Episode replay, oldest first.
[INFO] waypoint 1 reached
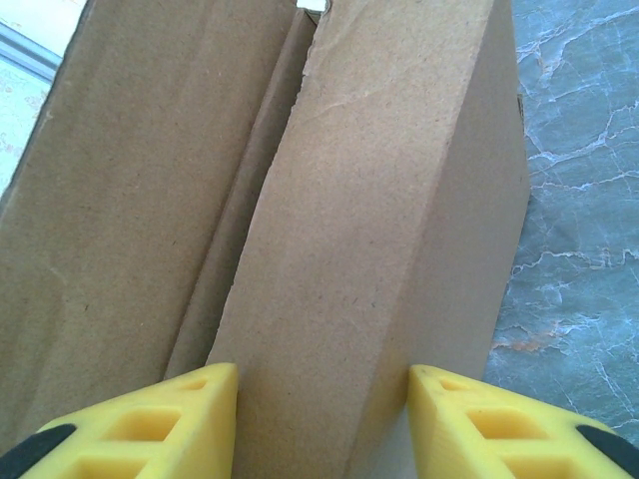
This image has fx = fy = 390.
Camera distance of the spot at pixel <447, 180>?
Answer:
81 millimetres
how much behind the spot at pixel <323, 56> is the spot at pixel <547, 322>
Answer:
97 millimetres
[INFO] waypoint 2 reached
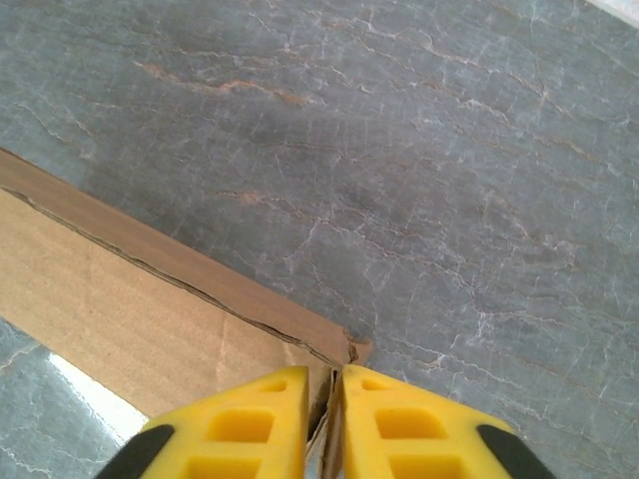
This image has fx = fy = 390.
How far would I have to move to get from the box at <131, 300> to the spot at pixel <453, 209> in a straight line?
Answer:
258 millimetres
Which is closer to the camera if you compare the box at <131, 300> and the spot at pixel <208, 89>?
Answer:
the box at <131, 300>
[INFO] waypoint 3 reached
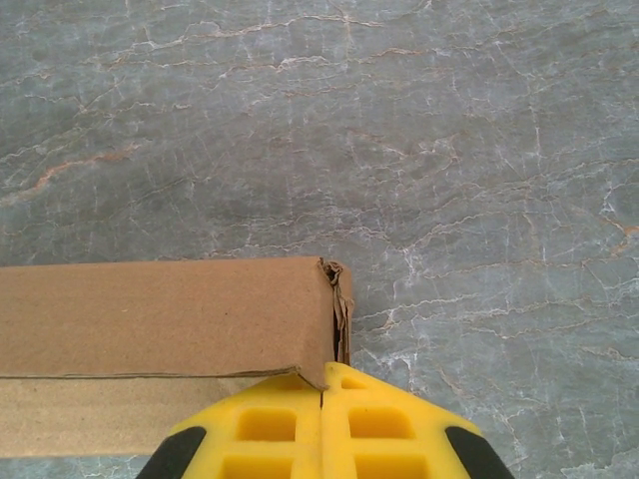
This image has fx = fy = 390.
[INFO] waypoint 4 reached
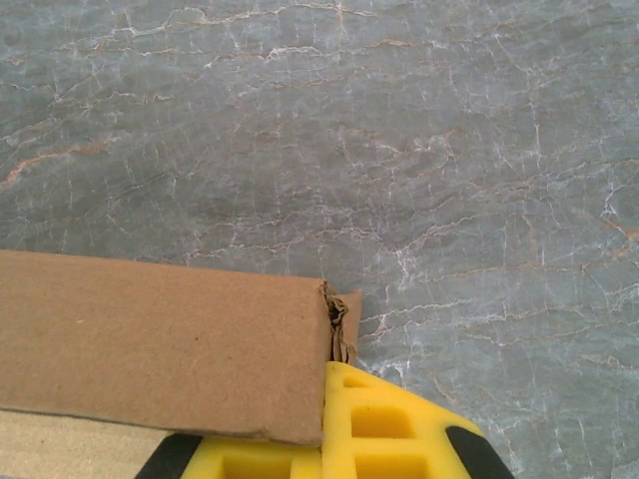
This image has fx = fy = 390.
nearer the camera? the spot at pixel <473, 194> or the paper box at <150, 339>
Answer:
the paper box at <150, 339>
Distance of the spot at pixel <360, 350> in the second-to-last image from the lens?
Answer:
265 millimetres
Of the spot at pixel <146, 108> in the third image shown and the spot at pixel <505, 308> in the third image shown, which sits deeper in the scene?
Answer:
the spot at pixel <146, 108> in the third image shown
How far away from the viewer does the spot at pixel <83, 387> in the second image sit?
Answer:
298 millimetres
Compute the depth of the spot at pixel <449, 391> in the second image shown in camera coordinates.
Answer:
280 millimetres
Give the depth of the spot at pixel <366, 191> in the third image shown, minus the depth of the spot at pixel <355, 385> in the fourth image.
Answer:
207 millimetres
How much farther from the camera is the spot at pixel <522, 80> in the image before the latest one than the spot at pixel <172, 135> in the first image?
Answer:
203 millimetres
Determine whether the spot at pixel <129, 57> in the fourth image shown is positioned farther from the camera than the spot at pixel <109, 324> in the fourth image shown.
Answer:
yes
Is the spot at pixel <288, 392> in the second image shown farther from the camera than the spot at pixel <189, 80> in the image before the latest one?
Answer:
no
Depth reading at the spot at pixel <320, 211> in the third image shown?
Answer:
289 millimetres
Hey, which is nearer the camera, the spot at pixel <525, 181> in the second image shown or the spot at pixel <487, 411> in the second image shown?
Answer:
the spot at pixel <487, 411> in the second image shown
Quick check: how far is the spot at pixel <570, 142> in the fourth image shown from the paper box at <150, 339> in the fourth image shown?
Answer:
297 millimetres
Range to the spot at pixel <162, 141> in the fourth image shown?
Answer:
292 millimetres
